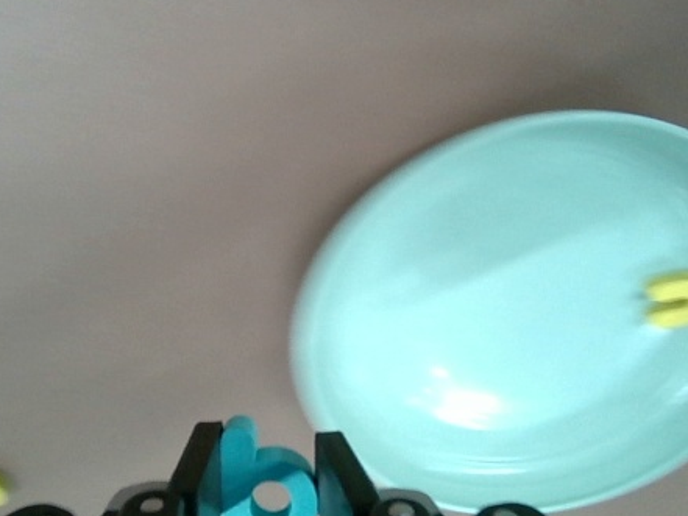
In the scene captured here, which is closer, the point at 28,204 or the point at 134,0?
the point at 134,0

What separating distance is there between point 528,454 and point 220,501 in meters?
0.203

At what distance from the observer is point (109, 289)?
0.261m

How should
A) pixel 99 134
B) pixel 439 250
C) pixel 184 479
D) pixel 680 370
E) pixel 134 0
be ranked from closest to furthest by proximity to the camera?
pixel 184 479 → pixel 134 0 → pixel 99 134 → pixel 439 250 → pixel 680 370

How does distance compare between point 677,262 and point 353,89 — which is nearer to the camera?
point 353,89

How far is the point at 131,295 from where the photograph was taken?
0.263m

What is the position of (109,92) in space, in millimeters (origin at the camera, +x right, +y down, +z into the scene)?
(-88, -62, 220)

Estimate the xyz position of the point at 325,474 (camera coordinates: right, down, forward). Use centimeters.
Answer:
(-0.4, 4.9, 13.7)

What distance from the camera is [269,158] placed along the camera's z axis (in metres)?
0.236

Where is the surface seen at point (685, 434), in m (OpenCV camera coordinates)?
(0.158, 0.081, 0.286)

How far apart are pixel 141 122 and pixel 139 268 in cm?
6.5

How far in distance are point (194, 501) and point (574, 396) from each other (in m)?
0.223

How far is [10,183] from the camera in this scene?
0.235 m

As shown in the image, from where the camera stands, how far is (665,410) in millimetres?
292

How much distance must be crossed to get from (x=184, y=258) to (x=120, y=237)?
0.028 metres

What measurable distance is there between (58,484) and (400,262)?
22.1cm

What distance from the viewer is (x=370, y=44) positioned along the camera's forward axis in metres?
0.217

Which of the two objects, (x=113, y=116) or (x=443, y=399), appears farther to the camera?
(x=443, y=399)

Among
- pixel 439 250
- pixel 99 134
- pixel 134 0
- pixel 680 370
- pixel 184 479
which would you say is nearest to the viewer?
pixel 184 479

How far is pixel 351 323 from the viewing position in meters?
0.270

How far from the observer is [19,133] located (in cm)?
22.6

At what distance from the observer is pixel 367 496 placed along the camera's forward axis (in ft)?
0.401

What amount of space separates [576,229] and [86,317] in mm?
216
